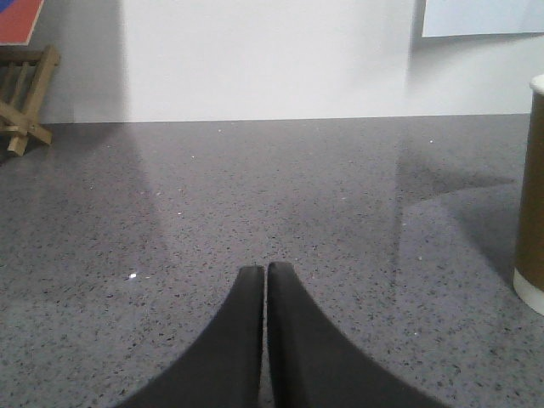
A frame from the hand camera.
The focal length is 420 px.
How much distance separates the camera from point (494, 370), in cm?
Roughly 21.7 cm.
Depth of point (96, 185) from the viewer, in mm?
Point (96, 185) sits about 454 mm away.
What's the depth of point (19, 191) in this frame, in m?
Approximately 0.451 m.
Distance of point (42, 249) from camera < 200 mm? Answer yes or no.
no
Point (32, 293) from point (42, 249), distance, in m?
They're about 0.060 m apart.
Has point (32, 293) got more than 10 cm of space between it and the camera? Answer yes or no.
yes
